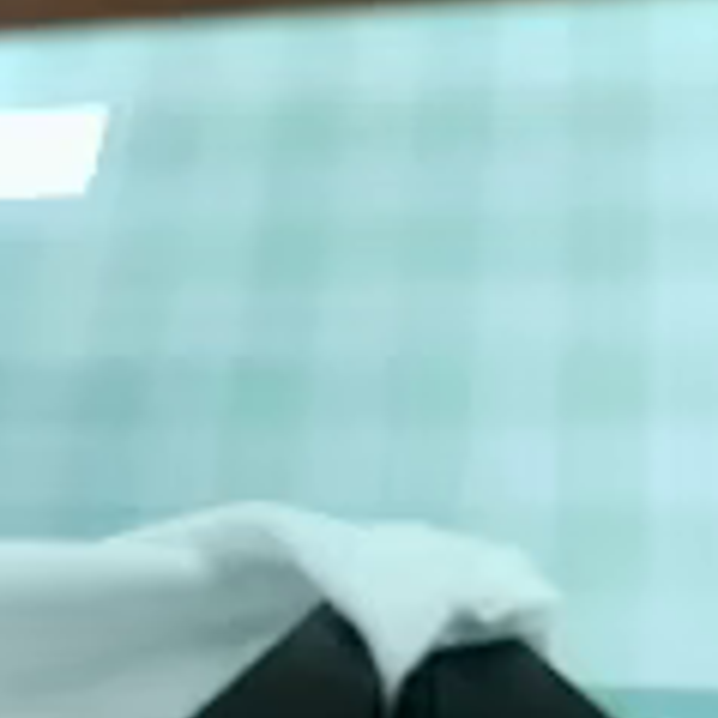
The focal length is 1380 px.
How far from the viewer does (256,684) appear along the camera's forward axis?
15.1 centimetres

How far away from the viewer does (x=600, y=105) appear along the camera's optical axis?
67.8 centimetres

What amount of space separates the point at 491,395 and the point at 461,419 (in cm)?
1.8

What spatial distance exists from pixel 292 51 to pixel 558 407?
0.26m

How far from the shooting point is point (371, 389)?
637 mm

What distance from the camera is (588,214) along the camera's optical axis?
65.2cm

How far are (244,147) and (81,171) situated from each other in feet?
0.29

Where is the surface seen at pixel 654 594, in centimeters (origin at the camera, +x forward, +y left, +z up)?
(56.2, -12.0, -9.6)

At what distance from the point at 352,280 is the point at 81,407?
0.14 m

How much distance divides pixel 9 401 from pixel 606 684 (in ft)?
1.04

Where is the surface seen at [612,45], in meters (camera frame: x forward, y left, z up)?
(0.692, -0.128, 0.158)

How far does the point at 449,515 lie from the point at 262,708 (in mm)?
460

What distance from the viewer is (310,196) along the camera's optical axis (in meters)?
0.69

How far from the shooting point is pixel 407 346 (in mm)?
643

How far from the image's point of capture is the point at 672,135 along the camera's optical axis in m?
0.66

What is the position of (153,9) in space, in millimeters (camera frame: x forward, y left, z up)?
(771, 114, 196)

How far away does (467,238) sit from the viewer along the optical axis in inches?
26.06

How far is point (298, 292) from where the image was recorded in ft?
2.20
